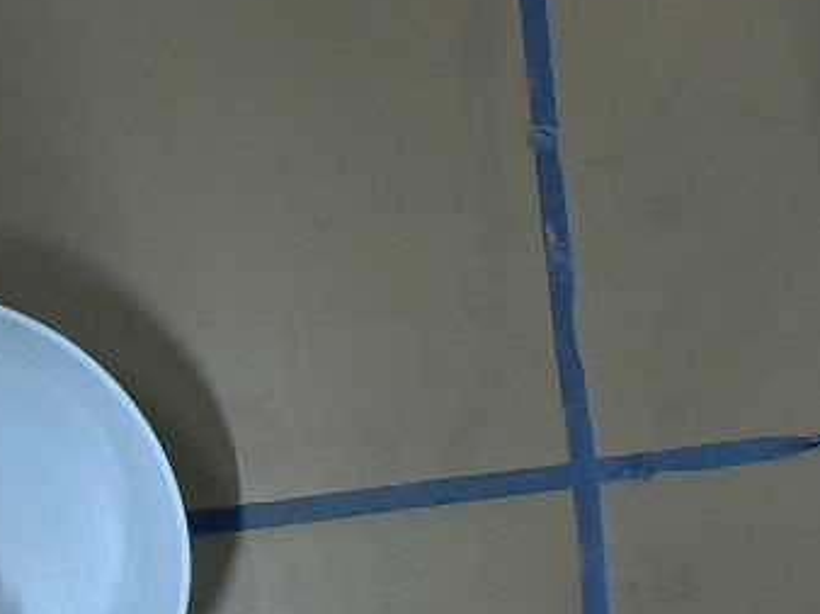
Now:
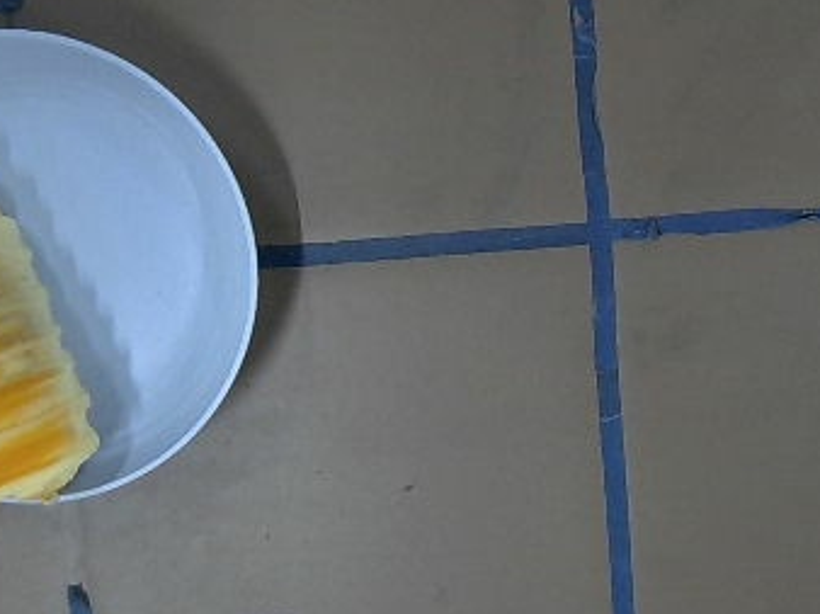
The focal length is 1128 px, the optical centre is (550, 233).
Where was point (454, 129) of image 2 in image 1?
[415, 366]
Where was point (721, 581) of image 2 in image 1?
out of view
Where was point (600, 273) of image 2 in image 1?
[586, 520]
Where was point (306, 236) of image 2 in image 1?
[246, 496]
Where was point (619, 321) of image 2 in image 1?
[610, 574]
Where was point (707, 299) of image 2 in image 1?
[708, 544]
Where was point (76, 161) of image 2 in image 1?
out of view
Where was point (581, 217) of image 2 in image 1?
[562, 458]
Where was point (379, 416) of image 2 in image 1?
out of view
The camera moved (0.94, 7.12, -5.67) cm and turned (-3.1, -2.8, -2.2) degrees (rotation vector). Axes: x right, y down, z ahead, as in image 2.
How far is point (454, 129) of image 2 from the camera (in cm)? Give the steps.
Same point in image 1: (415, 366)
Lens distortion: small
Corrected for the turn = (415, 366) rotated by (3.1, 2.8, 2.2) degrees = (467, 300)
Shift in y = 300 - 129 = 171 px
Pixels from centre = 300 - 233 = 67 px
Depth = (focal length × move down - pixels from centre × move ahead) / shift = (1128 × 7.12 - 67 × (-5.67)) / 171 = (8031.36 - (-379.89)) / 171 = 8411.25 / 171 = 49.2 cm
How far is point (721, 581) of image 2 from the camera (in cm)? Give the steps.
Same point in image 1: out of view, so can't triangulate
Depth by eye ≈ 51.8 cm
